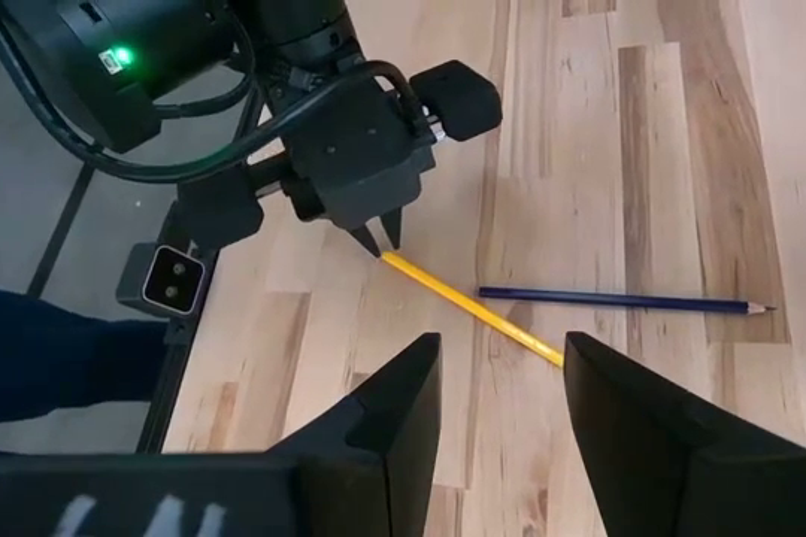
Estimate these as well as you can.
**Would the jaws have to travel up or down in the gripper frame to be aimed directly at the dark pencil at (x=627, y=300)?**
In the end effector's frame, pointing straight at the dark pencil at (x=627, y=300) requires the gripper to move down.

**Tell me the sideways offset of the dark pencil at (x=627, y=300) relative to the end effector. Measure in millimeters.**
Maybe 91 mm to the right.

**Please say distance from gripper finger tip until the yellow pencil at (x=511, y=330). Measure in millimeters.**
Close to 202 mm.

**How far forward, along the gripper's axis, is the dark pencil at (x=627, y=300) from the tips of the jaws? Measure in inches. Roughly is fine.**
Something like 7 in.

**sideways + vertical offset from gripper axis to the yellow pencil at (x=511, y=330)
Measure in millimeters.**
The gripper should go 20 mm to the right and 89 mm down.

